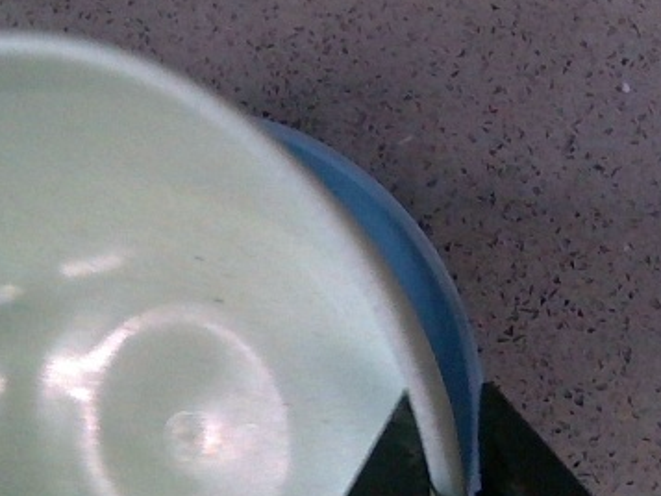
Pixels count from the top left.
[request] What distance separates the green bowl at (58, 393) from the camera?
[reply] 15.7 cm
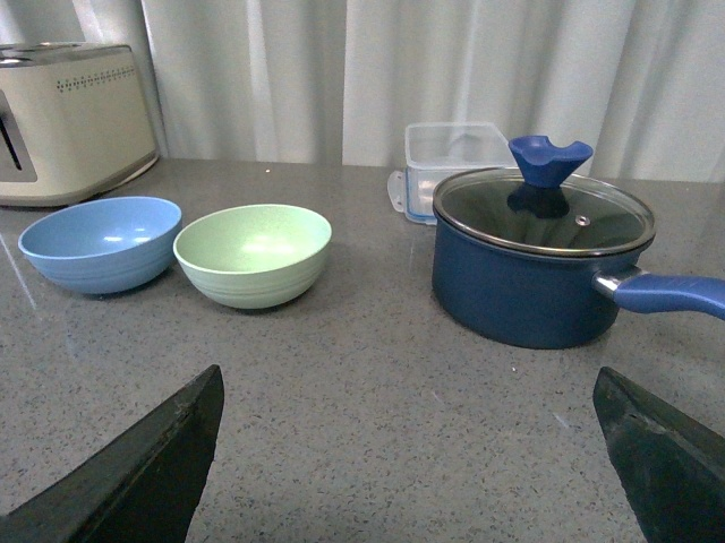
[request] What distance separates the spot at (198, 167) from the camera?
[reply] 73.7 cm
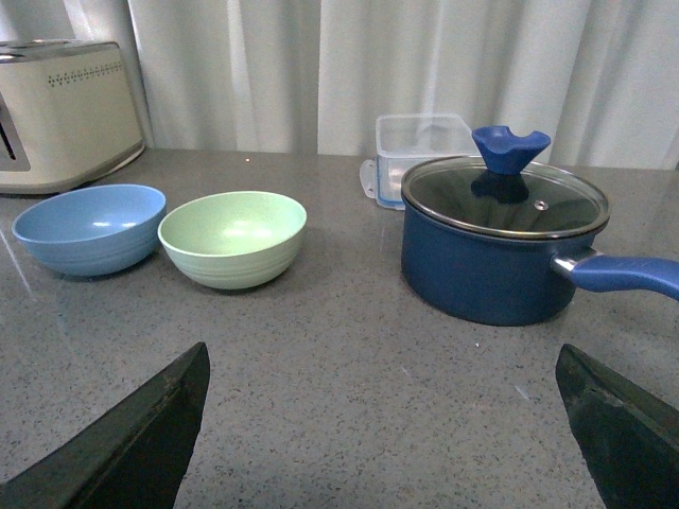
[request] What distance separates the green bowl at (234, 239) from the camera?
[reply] 44.2 cm
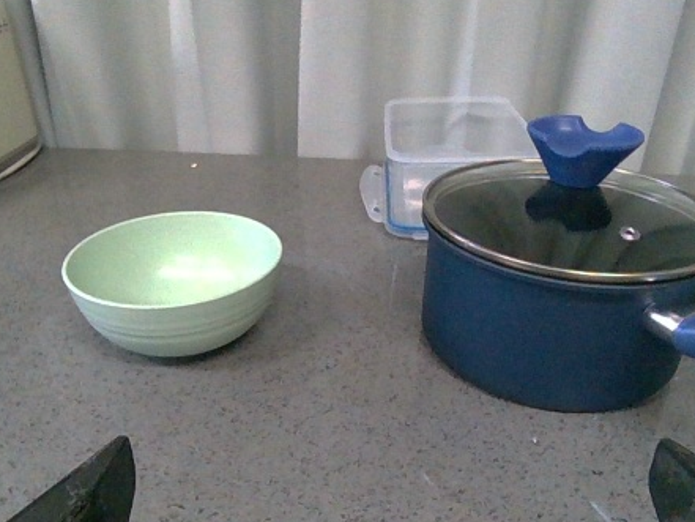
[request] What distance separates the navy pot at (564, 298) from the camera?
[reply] 30.8 cm
